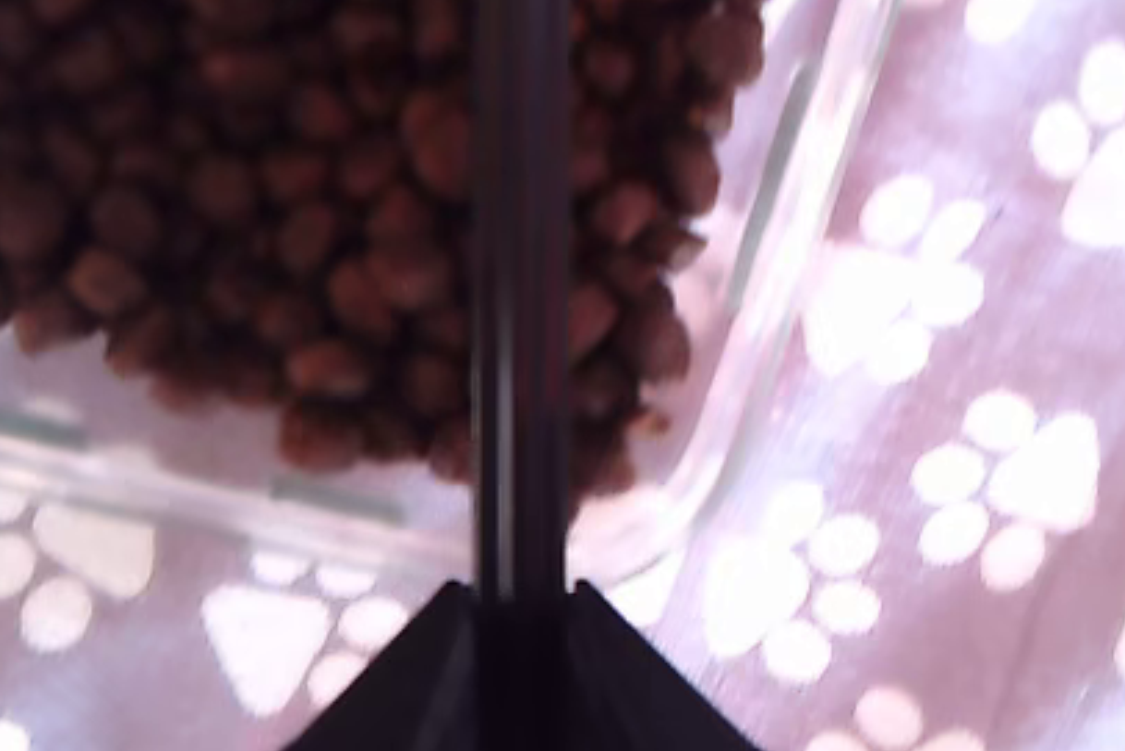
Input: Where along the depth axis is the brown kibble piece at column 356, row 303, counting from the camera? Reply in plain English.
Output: 144mm, roughly.
